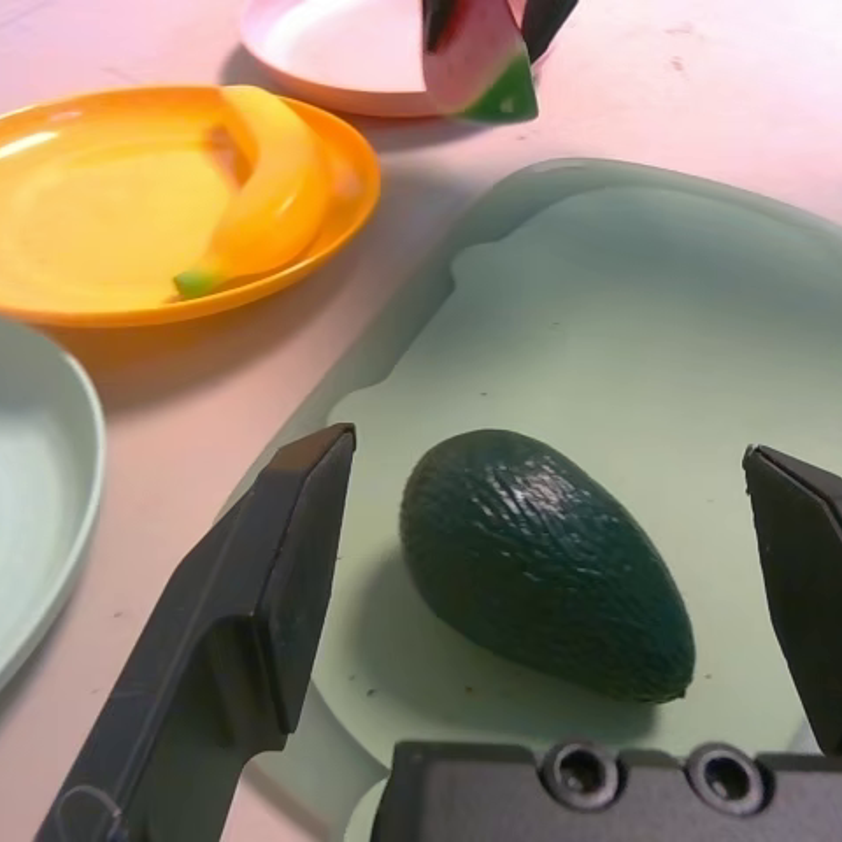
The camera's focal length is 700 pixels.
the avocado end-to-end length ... 81 millimeters
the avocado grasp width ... 49 millimeters
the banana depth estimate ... 293 millimeters
